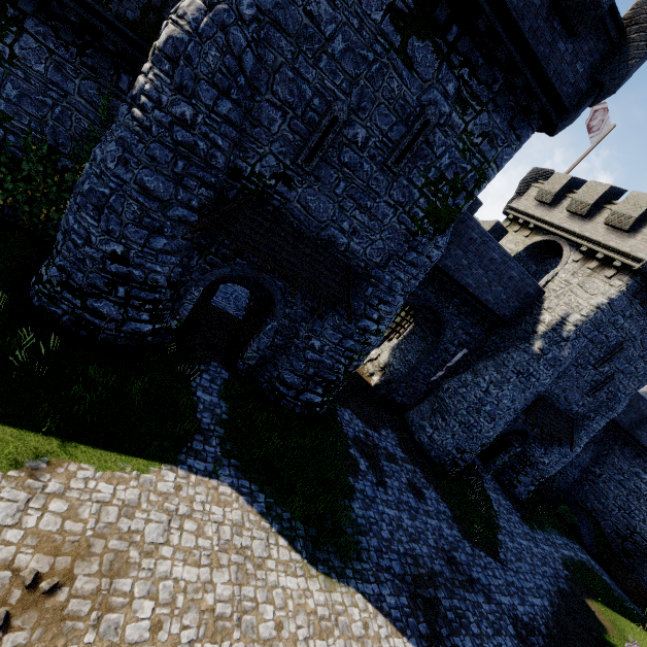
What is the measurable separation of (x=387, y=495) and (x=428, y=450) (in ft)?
20.7

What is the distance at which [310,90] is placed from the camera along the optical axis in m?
9.09

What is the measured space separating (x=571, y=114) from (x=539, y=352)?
1159 cm

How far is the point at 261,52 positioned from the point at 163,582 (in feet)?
41.1

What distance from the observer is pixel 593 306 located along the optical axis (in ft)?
54.7

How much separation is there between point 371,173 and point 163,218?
6540mm

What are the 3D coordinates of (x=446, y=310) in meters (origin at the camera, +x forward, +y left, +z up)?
(18.81, -7.00, 0.75)

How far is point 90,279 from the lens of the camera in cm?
968

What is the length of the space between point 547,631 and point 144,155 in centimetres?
2312

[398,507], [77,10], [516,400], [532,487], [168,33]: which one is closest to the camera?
[168,33]

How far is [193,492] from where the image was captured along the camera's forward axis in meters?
8.64

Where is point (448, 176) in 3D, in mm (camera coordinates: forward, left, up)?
(11203, -4249, 4995)

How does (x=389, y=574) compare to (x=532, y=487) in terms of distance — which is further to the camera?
(x=532, y=487)

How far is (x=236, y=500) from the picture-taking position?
9.34 meters

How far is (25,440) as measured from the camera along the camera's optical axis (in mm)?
7137

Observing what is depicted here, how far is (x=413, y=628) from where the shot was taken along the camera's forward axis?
31.9ft

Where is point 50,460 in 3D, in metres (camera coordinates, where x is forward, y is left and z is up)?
(7.14, 5.92, -2.96)

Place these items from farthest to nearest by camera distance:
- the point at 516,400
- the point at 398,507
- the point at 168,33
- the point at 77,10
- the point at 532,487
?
the point at 532,487, the point at 516,400, the point at 398,507, the point at 77,10, the point at 168,33

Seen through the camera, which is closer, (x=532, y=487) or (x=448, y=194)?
(x=448, y=194)

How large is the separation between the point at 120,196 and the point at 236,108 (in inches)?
154

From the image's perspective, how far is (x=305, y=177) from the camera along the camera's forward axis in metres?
10.3

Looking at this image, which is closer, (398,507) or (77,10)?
(77,10)

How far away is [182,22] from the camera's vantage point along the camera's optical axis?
24.8ft
